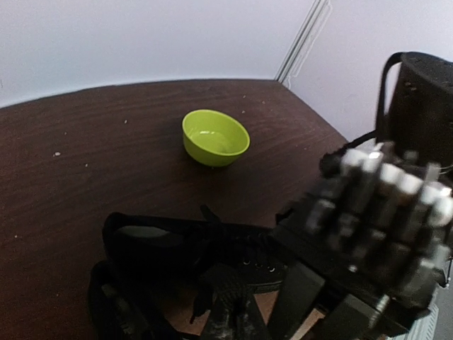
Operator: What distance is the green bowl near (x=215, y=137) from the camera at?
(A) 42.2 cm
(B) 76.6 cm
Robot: (A) 42.2 cm
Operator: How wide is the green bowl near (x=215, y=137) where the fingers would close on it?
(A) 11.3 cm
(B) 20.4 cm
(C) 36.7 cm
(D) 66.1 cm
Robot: (A) 11.3 cm
